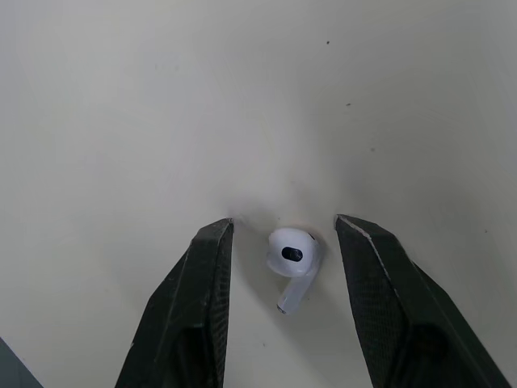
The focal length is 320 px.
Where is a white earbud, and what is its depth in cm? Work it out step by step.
Position in the image: (293, 255)
Edges: (294, 229), (294, 310)
Size in pixels = 310 - 229 = 81 px
True size ~ 2.9 cm
Depth = focal length * true size / size in pixels = 320 * 2.9 / 81 = 11.5 cm
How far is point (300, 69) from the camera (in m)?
0.096
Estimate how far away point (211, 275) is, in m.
0.069
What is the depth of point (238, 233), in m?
0.112
